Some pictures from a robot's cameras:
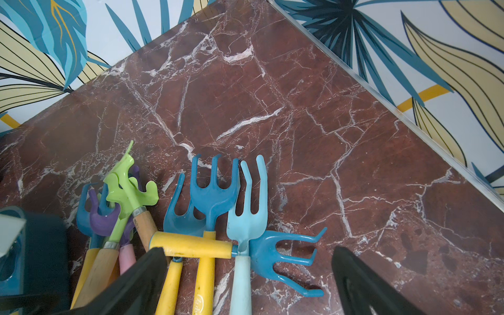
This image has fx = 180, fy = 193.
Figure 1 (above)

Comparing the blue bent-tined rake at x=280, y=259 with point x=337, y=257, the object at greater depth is the blue bent-tined rake at x=280, y=259.
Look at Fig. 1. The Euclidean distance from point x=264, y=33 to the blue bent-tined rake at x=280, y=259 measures 15.6in.
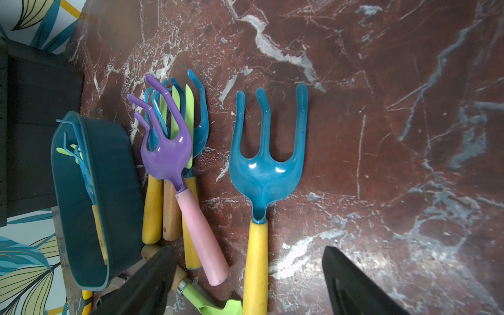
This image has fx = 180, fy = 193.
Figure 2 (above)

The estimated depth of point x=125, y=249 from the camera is 9.4in.
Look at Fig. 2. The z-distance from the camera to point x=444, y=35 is 4.4in.
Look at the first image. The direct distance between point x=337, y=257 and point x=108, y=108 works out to 19.1in.
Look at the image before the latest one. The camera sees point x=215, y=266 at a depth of 9.9in.
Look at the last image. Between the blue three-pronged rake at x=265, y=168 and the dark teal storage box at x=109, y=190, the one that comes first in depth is the blue three-pronged rake.
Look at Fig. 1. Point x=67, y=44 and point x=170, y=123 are 11.0in apart.
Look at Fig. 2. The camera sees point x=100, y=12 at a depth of 13.3in.
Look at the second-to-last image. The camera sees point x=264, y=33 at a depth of 15.0in.
